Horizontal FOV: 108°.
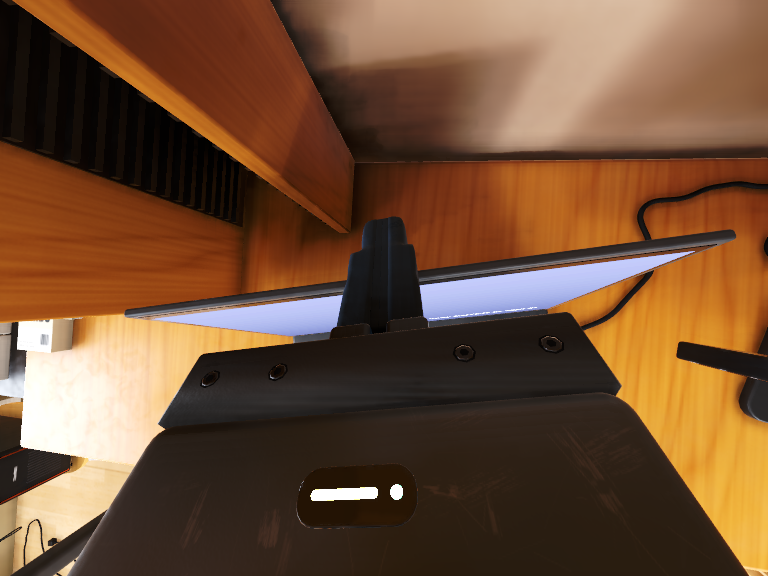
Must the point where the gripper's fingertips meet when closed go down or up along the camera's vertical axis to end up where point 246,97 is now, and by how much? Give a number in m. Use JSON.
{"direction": "up", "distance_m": 0.091}

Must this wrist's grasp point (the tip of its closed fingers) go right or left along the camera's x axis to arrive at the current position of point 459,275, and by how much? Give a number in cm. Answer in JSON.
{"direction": "right", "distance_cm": 4.1}

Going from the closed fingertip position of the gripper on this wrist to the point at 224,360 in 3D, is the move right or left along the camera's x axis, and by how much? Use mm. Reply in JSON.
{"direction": "left", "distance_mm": 43}

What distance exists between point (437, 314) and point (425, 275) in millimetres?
154

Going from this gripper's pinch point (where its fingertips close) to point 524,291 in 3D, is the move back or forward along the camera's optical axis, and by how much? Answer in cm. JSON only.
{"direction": "forward", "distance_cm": 6.8}

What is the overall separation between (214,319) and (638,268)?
0.979ft

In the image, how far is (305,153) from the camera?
255 millimetres

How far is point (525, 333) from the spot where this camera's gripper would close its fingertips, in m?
0.101

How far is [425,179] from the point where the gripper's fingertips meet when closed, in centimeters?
29.2

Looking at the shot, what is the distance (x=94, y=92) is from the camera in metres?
0.235

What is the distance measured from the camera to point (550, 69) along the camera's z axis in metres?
0.253

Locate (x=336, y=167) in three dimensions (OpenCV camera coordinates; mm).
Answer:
(-58, -146, 340)

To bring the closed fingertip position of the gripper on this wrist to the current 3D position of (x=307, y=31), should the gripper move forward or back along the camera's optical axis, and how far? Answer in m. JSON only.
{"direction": "forward", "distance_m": 0.078}

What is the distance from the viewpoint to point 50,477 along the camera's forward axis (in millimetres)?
1026

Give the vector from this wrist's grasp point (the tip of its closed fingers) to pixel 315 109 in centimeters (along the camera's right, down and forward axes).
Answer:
(-6.8, -14.7, 12.0)

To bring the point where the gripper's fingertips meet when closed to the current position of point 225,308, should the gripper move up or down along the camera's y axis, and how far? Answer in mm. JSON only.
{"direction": "down", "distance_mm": 39}

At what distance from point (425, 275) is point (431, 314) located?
0.488ft

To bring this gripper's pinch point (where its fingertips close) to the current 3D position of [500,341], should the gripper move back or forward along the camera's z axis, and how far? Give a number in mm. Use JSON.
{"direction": "back", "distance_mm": 90}

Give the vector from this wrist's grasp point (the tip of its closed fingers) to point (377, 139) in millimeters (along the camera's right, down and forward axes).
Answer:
(-11, -180, 236)

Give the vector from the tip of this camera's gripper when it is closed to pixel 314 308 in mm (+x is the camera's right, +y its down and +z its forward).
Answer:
(-54, 40, 60)
